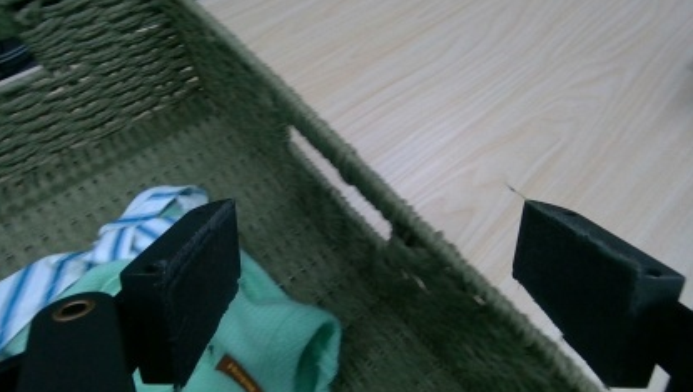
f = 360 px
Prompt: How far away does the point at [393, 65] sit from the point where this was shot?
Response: ~34.7 centimetres.

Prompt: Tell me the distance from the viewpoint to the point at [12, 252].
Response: ~24.0 centimetres.

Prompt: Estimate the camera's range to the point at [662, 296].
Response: ~6.3 centimetres.

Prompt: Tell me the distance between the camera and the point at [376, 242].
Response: ~17.9 centimetres.

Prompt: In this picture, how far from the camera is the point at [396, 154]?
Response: ~29.4 centimetres.

